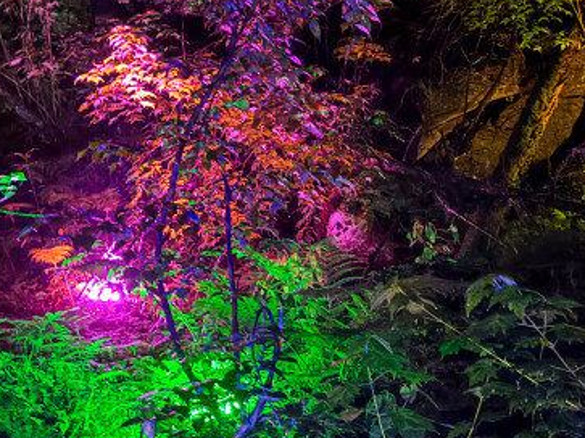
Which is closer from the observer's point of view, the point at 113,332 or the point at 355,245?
the point at 113,332

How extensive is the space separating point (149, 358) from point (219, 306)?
52cm

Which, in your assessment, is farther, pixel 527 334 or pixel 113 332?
pixel 113 332

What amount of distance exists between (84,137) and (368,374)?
6.22 meters

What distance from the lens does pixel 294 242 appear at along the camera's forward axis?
16.9 ft

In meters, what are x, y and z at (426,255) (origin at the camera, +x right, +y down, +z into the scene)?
(0.93, 0.25, 5.22)

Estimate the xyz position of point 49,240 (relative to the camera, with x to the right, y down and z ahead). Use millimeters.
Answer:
(-2323, 211, 7478)

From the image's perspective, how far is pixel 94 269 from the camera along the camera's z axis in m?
4.87

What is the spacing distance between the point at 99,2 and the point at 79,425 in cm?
622

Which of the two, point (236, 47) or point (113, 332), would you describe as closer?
point (236, 47)

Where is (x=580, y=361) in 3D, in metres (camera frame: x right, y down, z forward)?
(1.47, 0.72, 3.76)

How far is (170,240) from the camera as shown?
590 centimetres

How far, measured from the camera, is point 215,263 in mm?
5677

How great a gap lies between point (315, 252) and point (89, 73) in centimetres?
214

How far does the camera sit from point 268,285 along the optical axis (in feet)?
15.9

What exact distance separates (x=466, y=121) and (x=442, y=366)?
4347 millimetres

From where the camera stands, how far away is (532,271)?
539cm

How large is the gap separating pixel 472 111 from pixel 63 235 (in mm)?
5459

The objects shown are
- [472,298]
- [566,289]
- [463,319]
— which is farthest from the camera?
[566,289]

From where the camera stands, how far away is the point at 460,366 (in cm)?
450

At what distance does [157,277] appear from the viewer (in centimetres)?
353

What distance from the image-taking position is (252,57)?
3895mm

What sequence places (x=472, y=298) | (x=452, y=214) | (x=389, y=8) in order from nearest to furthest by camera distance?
1. (x=472, y=298)
2. (x=452, y=214)
3. (x=389, y=8)
